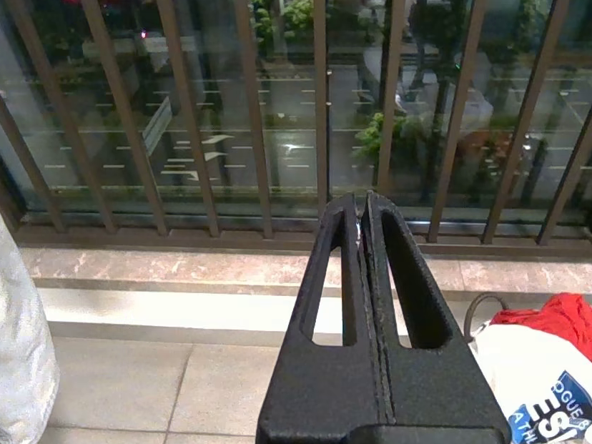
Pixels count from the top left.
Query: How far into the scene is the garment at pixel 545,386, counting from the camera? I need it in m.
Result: 0.697 metres.
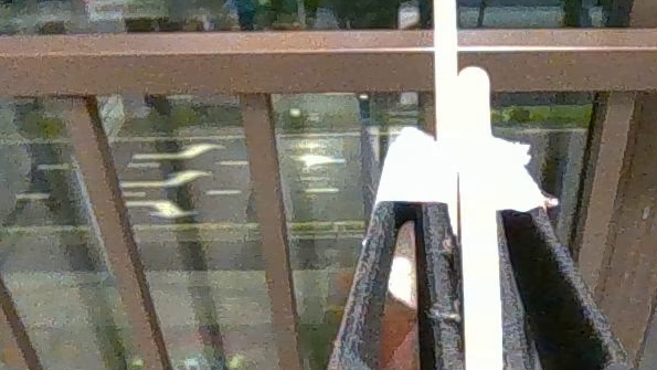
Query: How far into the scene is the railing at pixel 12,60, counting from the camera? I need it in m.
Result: 0.437 metres.
